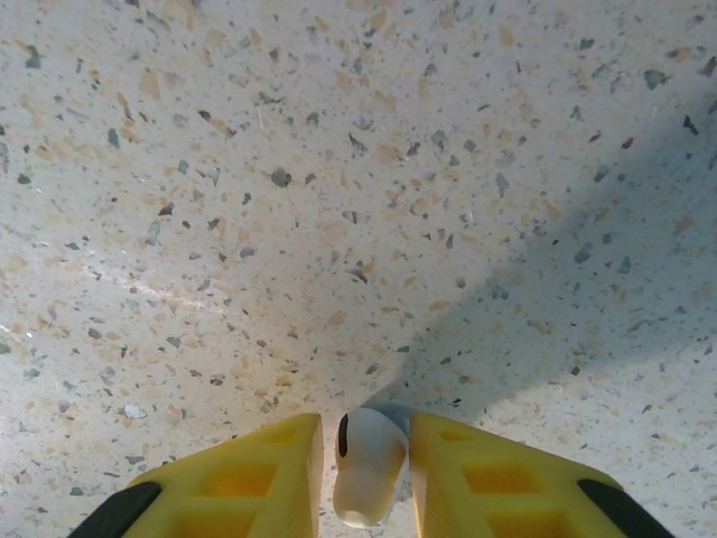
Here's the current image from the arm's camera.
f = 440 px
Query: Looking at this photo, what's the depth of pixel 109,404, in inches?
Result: ~3.8 inches
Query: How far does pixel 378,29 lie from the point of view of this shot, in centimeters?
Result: ~7.5 centimeters
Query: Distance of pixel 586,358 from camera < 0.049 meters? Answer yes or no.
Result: no
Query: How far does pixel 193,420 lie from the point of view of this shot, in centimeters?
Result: ~9.9 centimeters
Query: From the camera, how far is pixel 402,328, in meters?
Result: ~0.094 meters
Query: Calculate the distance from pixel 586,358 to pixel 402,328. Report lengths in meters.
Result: ~0.043 meters
